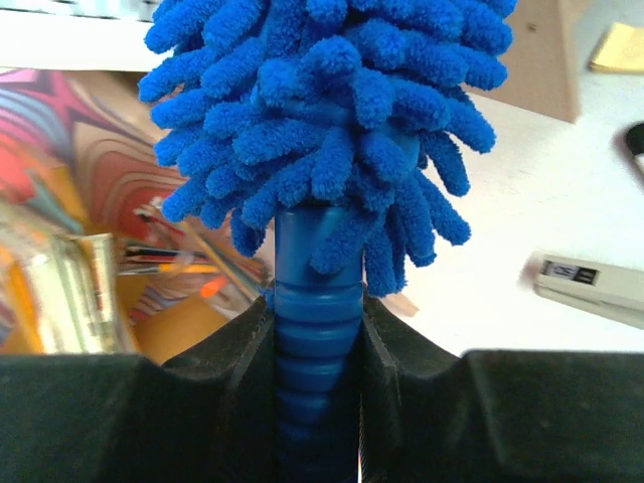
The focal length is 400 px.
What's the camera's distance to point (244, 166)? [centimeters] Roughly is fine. It's 9 centimeters away.
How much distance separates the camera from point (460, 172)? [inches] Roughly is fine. 4 inches or so.
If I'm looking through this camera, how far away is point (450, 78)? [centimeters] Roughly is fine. Somewhere near 9 centimeters.
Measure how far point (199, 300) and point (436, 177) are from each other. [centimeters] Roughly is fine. 37 centimeters or so.
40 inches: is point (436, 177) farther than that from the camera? no
